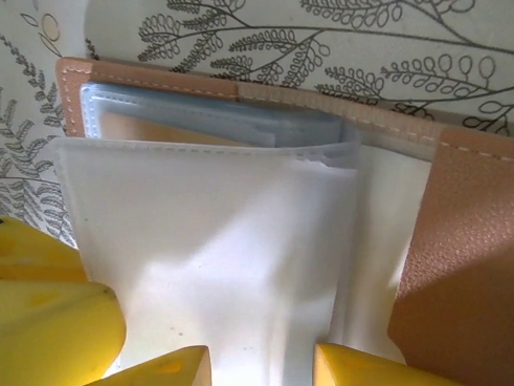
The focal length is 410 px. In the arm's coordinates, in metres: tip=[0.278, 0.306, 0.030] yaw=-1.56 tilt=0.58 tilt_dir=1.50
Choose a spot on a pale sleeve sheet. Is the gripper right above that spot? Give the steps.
Pale sleeve sheet: pixel (224, 241)
Going straight down, the gripper lands at: (275, 349)
Offset right in the picture ≈ -0.012 m
Offset up in the picture ≈ 0.026 m
Picture right, in the arm's axes = (cos(yaw), sin(yaw)) = (cos(-1.56), sin(-1.56)) = (0.011, -1.000)
Picture up, in the arm's axes = (-sin(yaw), cos(yaw)) = (1.000, 0.011)
Move = offset right × picture right + offset up × picture up = -0.012 × (0.011, -1.000) + 0.026 × (1.000, 0.011) = (0.026, 0.012) m
New position = tip + move = (0.278, 0.306) + (0.026, 0.012) = (0.304, 0.318) m
Length of the move = √(0.026² + 0.012²) = 0.029 m
Lined up (within 0.02 m)? 0.029 ≥ 0.02, so no
